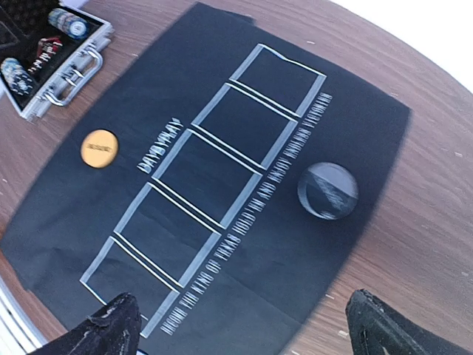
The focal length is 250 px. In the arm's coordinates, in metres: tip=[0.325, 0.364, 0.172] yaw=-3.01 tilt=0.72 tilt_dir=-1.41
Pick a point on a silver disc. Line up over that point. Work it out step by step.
Silver disc: pixel (327, 190)
Where the gripper would land: (248, 277)
Error right in the picture ≈ 0.088 m
Error up in the picture ≈ 0.087 m
Picture right, in the arm's axes = (cos(yaw), sin(yaw)) = (cos(-3.01), sin(-3.01)) = (-0.991, -0.131)
Picture up, in the arm's axes = (-sin(yaw), cos(yaw)) = (0.131, -0.991)
Move = error right × picture right + error up × picture up = 0.088 × (-0.991, -0.131) + 0.087 × (0.131, -0.991) = (-0.076, -0.098) m
Target = tip + move = (0.325, 0.364) + (-0.076, -0.098) = (0.249, 0.266) m
Length of the move = √((-0.076)² + (-0.098)²) = 0.124 m
Lined up to begin with (within 0.02 m)? 0.124 ≥ 0.02, so no
